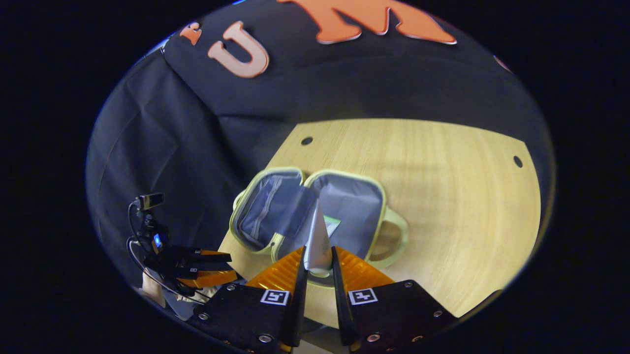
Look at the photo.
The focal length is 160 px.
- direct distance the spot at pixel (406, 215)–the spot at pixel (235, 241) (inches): 22.6
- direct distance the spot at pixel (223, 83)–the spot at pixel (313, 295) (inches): 33.3
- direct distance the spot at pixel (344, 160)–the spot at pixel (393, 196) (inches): 8.5
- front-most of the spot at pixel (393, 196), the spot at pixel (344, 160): spot at pixel (393, 196)
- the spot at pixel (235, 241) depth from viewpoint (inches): 19.9
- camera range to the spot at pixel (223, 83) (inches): 16.9
